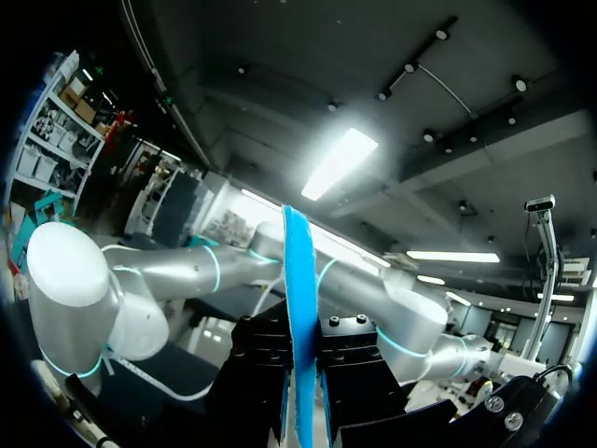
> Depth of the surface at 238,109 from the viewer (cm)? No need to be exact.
292 centimeters
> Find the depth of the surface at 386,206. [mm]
3529 millimeters
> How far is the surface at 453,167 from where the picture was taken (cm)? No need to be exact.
156 centimeters
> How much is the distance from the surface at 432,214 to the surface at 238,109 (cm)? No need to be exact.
377 centimeters
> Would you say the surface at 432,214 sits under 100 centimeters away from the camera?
no
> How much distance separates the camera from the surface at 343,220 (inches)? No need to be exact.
194 inches
